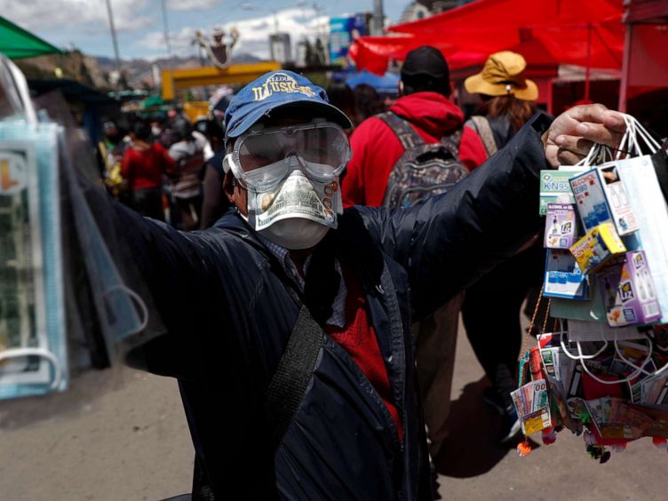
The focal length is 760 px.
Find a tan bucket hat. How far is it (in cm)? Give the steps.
Location: (504, 77)
Edge pixels: (466, 78), (535, 83)
Size in pixels = sqrt((535 - 466)^2 + (83 - 78)^2) = 69 px
True size: about 30.8 cm
Depth = focal length * true size / size in pixels = 760 * 30.8 / 69 = 339.2 cm
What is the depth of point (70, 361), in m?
1.103
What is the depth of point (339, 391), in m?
1.485
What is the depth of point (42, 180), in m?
1.066
